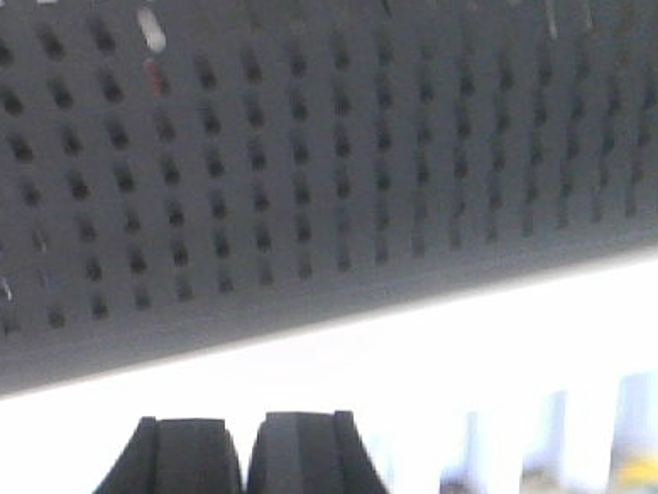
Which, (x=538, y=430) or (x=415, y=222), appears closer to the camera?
(x=415, y=222)

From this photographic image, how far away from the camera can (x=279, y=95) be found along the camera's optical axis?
0.951 feet

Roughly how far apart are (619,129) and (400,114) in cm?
9.5

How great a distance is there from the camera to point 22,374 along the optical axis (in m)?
0.30

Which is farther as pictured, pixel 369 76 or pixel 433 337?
pixel 433 337

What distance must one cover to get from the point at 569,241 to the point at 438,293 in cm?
5.9

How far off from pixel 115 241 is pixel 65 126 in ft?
0.15

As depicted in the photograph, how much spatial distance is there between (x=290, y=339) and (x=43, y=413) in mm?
99

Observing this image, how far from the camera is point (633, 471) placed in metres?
1.51

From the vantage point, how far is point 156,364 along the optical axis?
0.32 meters

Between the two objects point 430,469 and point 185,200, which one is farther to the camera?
point 430,469

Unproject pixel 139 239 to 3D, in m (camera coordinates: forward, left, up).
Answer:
(0.294, 0.068, 0.003)

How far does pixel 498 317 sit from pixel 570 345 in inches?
1.22

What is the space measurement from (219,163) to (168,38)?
0.05 meters

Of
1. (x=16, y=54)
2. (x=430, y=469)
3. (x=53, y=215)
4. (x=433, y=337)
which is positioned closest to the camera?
(x=16, y=54)

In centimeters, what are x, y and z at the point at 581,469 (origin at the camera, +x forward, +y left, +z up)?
(143.7, -41.4, -36.9)

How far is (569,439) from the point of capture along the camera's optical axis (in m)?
1.42

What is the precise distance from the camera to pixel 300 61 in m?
0.29

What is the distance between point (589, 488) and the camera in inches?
57.27

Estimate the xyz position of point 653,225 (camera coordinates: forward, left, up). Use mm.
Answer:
(374, -137, 9)

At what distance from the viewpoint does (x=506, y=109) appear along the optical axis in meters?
0.32

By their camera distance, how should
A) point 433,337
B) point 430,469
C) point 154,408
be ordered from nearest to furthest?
point 154,408 → point 433,337 → point 430,469

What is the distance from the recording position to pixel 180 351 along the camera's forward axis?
320mm
